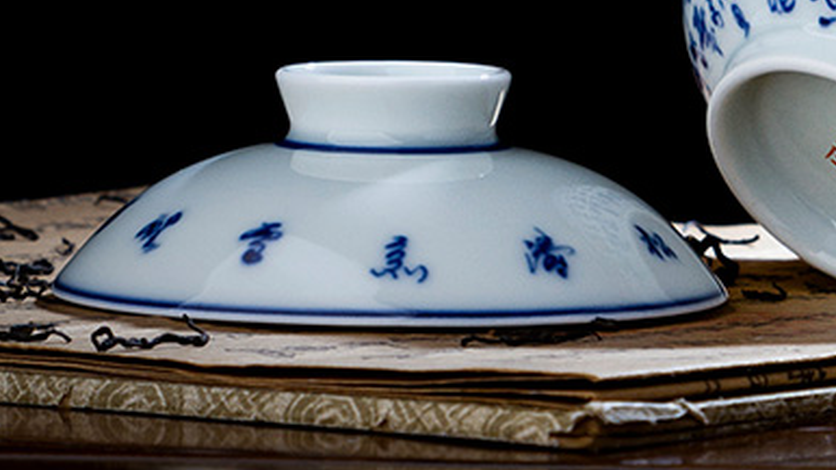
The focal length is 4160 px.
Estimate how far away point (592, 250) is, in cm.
55.8
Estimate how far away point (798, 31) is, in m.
0.59
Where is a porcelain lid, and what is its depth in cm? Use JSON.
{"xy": [390, 219], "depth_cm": 55.0}
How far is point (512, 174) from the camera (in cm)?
56.3
